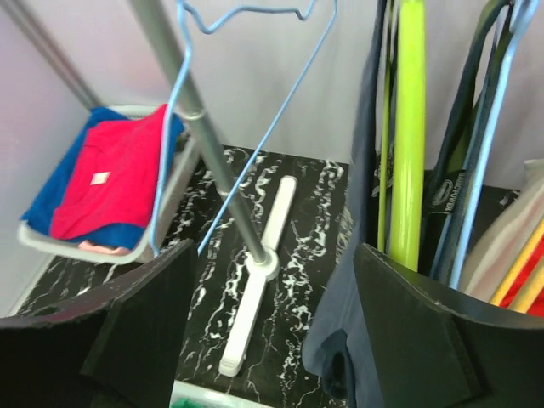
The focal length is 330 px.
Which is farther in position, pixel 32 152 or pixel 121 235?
pixel 32 152

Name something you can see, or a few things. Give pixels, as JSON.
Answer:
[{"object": "lime-green hanger", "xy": [408, 127]}]

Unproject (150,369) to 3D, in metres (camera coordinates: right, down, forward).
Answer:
(-0.037, 0.048, 0.097)

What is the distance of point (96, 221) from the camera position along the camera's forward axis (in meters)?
0.57

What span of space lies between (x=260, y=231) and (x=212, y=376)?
0.860ft

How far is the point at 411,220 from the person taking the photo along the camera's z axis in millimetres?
136

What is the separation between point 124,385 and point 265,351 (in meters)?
0.49

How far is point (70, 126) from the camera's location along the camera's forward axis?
2.398ft

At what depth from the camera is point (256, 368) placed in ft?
1.71

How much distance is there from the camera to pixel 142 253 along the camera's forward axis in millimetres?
547

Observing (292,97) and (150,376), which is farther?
(292,97)

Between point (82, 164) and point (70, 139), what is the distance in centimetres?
12.3

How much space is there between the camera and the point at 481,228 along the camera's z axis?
584 mm

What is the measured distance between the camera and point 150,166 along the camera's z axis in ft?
1.90

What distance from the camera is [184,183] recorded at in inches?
27.24

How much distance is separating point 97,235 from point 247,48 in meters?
0.40

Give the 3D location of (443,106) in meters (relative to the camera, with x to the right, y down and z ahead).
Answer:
(0.259, -0.156, 0.509)

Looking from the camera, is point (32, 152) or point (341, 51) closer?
point (341, 51)
